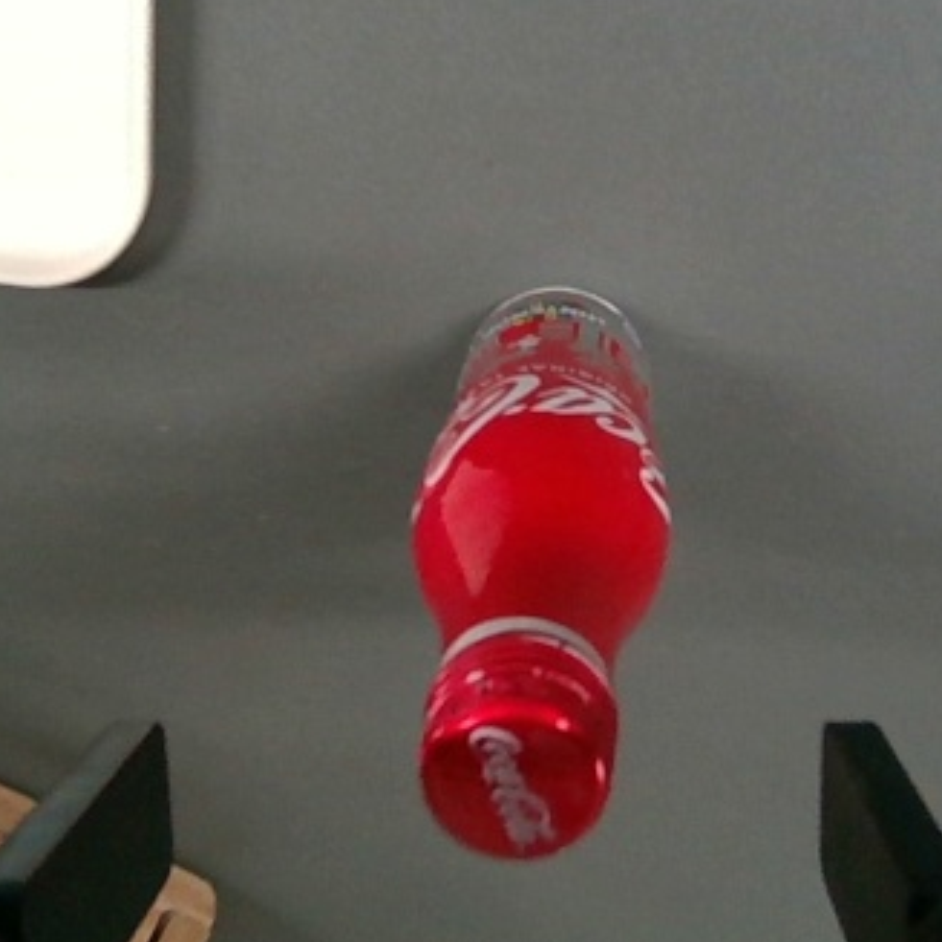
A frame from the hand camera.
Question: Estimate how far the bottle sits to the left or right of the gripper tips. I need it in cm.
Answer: Something like 0.8 cm to the right.

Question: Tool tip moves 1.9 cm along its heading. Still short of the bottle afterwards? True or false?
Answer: True

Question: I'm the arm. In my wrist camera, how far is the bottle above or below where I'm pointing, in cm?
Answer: Should be 2.1 cm up.

